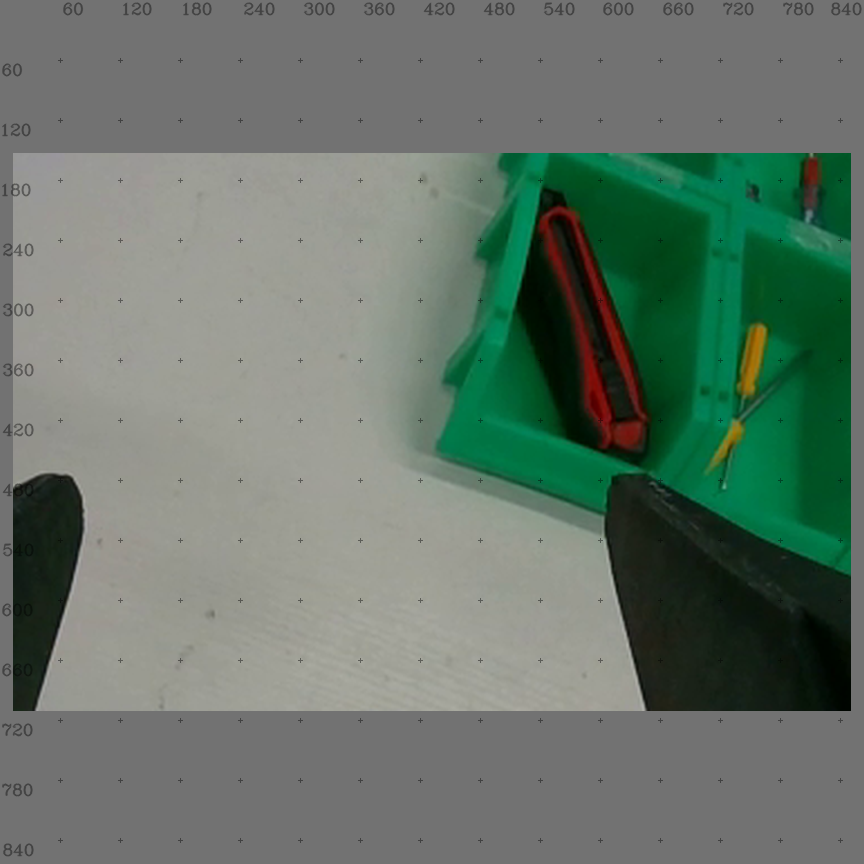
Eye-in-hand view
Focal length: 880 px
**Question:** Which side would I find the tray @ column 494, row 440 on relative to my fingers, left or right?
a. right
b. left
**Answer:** a. right

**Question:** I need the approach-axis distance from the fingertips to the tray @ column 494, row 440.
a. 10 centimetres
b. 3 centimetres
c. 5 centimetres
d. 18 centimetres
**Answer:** d. 18 centimetres

